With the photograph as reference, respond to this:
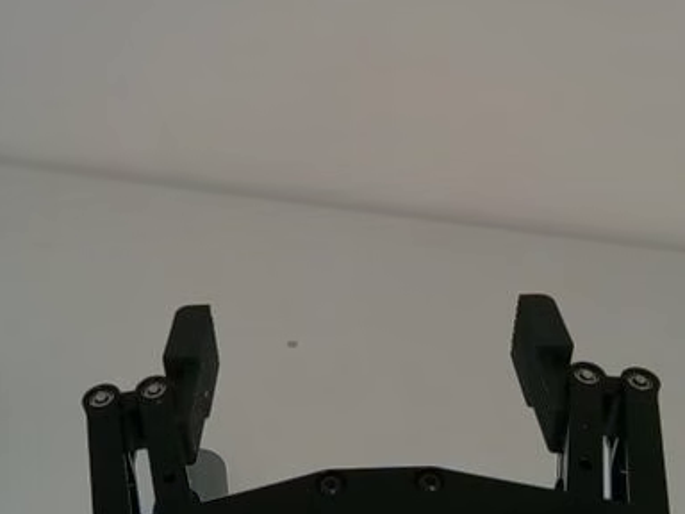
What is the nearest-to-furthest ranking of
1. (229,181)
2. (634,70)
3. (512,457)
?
(512,457) < (634,70) < (229,181)

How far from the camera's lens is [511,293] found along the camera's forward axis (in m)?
0.391

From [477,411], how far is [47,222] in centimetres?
29.2

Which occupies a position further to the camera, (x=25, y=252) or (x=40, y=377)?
(x=25, y=252)

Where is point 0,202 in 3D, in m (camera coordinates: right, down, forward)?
(-0.227, -0.036, 0.461)

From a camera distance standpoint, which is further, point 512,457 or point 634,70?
point 634,70

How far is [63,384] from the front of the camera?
1.074 ft

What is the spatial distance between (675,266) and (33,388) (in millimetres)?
352

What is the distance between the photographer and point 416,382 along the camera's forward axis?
1.099 ft

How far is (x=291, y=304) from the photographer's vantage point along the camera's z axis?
380mm

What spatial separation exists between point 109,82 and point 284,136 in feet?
0.418

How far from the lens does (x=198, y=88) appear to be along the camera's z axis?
0.452 meters

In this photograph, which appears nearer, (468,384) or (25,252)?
(468,384)

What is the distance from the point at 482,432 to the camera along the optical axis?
31.2 centimetres

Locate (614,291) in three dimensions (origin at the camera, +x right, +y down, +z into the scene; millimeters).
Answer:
(151, 19, 391)

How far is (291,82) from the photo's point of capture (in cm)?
43.1

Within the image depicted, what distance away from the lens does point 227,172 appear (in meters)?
0.485

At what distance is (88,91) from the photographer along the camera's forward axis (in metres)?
0.480

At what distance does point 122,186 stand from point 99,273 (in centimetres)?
10.4

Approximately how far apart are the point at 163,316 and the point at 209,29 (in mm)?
181

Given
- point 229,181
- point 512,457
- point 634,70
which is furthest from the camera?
point 229,181

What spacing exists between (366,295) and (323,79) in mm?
136

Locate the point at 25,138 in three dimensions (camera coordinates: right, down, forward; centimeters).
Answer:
(-23.6, -8.9, 51.7)
